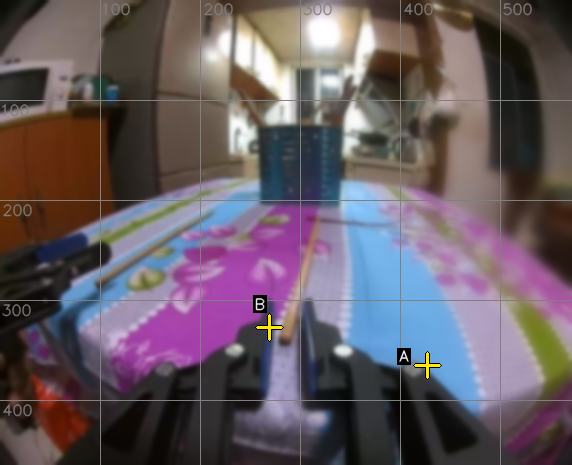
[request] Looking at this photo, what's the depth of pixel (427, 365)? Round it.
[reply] about 8 centimetres
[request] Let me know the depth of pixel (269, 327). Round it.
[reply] about 9 centimetres
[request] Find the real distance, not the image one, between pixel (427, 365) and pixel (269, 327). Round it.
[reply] about 8 centimetres
